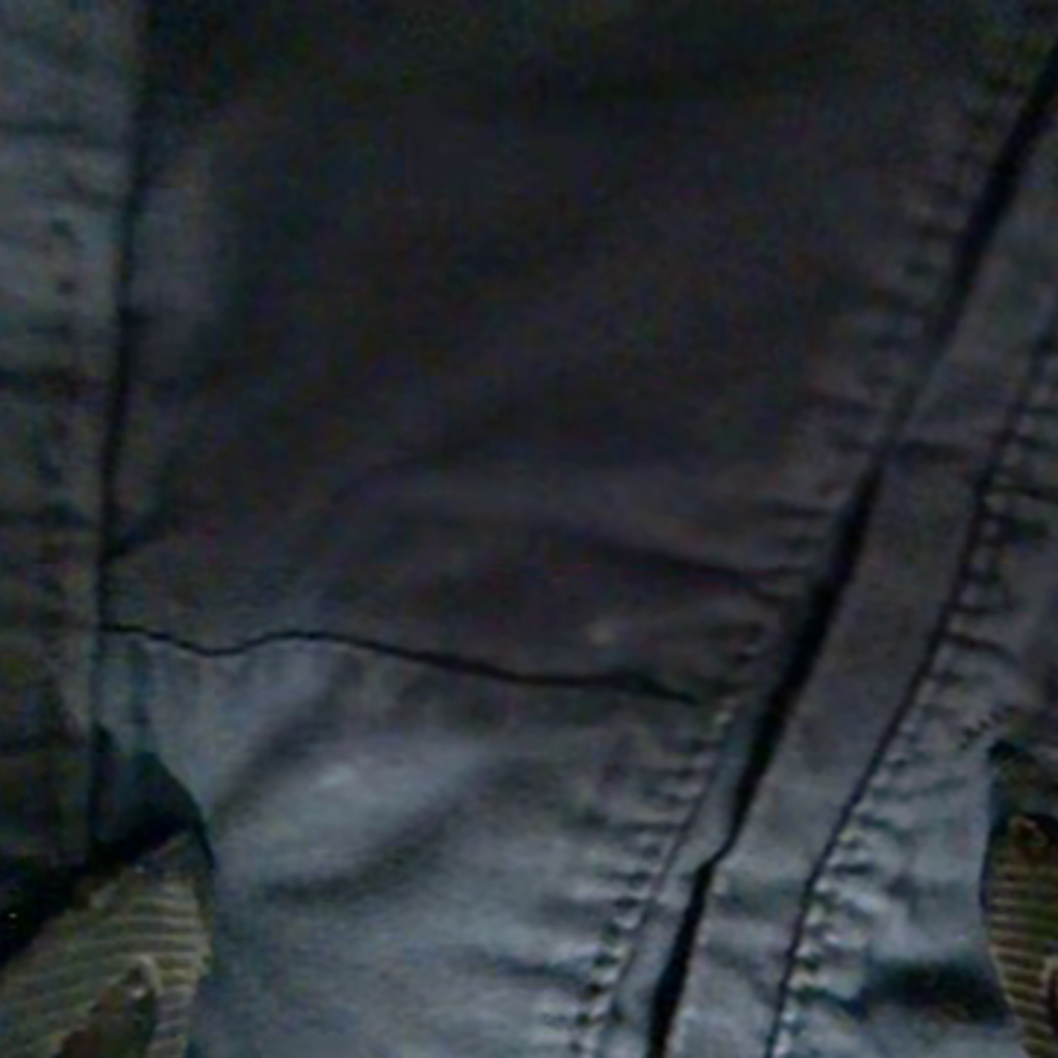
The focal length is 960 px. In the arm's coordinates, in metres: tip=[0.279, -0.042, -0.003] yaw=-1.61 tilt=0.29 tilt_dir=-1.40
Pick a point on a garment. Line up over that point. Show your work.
Garment: at (671, 445)
Going straight down, the gripper lands at: (570, 824)
Offset right in the picture ~ 0.011 m
Offset up in the picture ~ 0.039 m
Picture right, in the arm's axes = (cos(yaw), sin(yaw)) = (cos(-1.61), sin(-1.61)) = (-0.039, -0.999)
Picture up, in the arm's axes = (-sin(yaw), cos(yaw)) = (0.999, -0.039)
Move = offset right * picture right + offset up * picture up = 0.011 * (-0.039, -0.999) + 0.039 * (0.999, -0.039) = (0.039, -0.013) m
Goal = tip + move = (0.279, -0.042) + (0.039, -0.013) = (0.318, -0.055) m
Length of the move = sqrt(0.039**2 + (-0.013)**2) = 0.041 m
Lined up before the move (within 0.02 m)? 0.041 >= 0.02, so no
